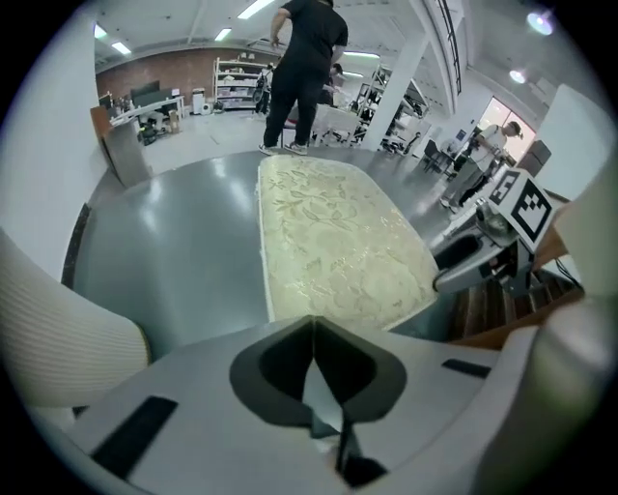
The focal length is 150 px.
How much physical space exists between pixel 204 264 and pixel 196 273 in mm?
44

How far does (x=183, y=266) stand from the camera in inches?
17.89

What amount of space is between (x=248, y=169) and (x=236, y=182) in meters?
0.201

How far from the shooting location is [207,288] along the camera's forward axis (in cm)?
43.8

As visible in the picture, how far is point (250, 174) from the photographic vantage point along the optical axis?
91.7 cm

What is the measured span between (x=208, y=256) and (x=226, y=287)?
0.516 ft

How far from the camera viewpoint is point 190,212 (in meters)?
0.611

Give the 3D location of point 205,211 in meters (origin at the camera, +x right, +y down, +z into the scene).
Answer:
(-0.531, -0.177, 0.635)

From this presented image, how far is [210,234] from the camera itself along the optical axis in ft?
1.858

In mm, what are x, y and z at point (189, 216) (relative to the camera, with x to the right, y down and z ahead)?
(-597, -149, 596)

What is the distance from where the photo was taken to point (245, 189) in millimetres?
797

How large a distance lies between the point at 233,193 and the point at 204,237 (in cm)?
33.2

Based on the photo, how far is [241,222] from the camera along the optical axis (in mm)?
645

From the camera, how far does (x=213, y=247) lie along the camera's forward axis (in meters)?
0.537

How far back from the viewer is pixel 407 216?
1186 millimetres

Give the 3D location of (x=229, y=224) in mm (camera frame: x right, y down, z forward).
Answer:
(-375, -99, 622)
